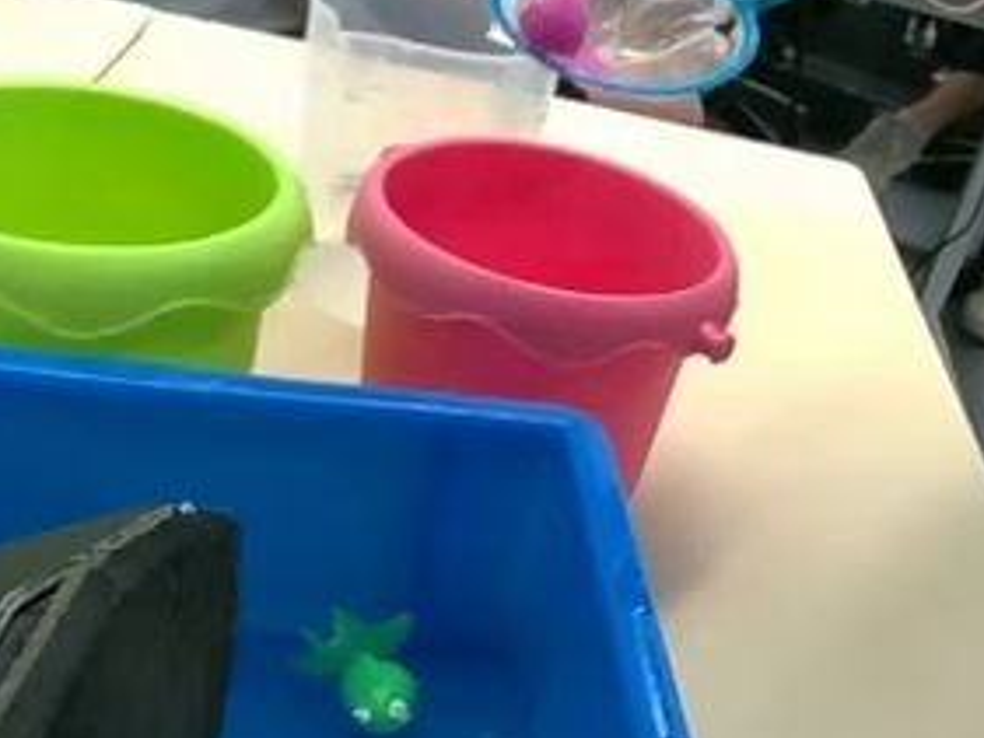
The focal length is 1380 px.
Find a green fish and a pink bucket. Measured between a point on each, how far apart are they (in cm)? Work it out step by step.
Green fish: at (358, 652), depth ≈ 32.3 cm
Pink bucket: at (537, 302), depth ≈ 35.0 cm
Difference across the image ≈ 9.4 cm
Depth difference = 35.0 − 32.3 = 2.7 cm
Straight-line distance = √(difference across the image² + depth difference²) = √(9.4² + 2.7²) = 9.8 cm
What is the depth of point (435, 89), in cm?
45.6
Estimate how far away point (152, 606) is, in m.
0.081
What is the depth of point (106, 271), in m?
0.315
